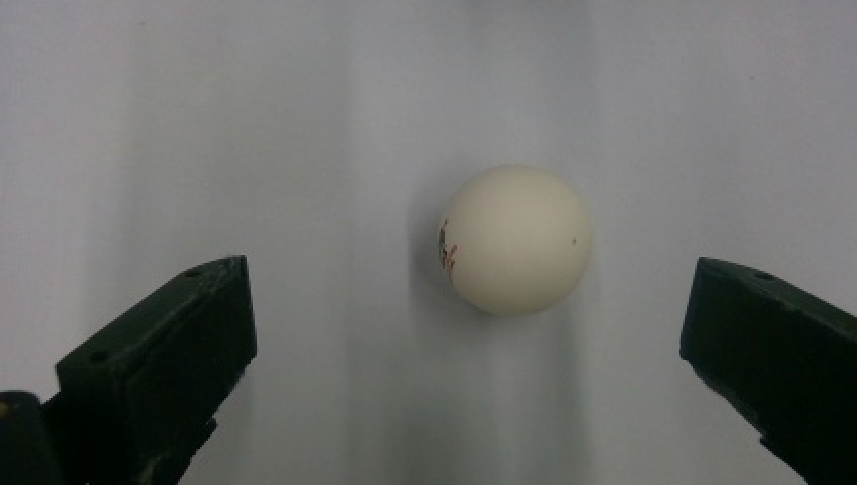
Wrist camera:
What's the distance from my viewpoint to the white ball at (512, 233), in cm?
10.4
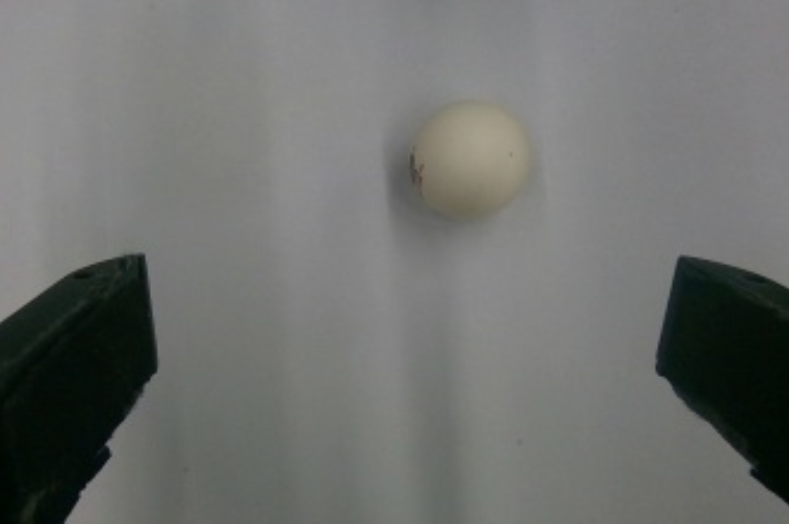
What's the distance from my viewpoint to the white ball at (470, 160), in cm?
16.4
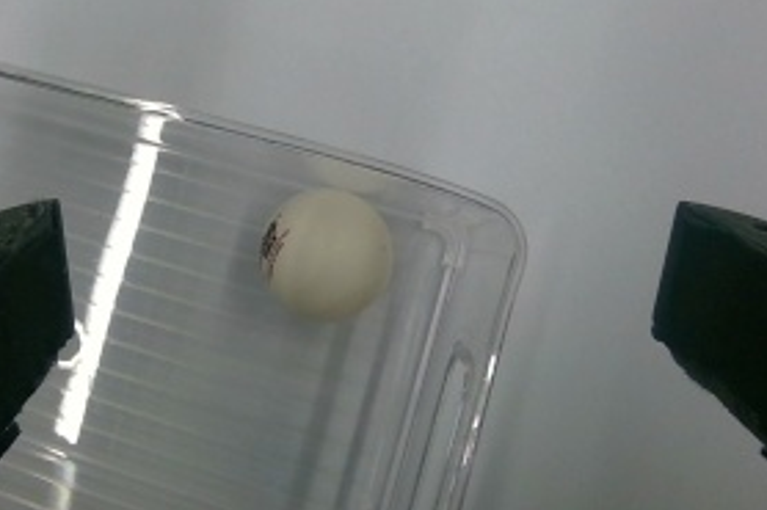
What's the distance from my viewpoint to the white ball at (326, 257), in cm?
17.1
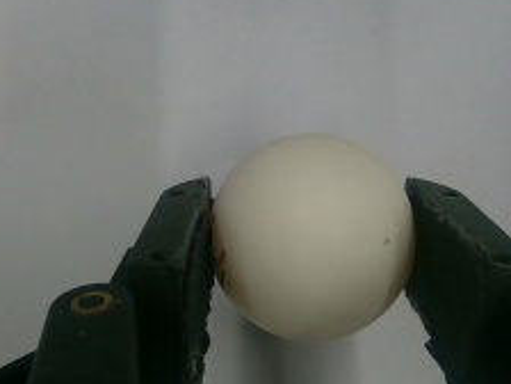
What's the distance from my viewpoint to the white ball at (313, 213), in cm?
7.6
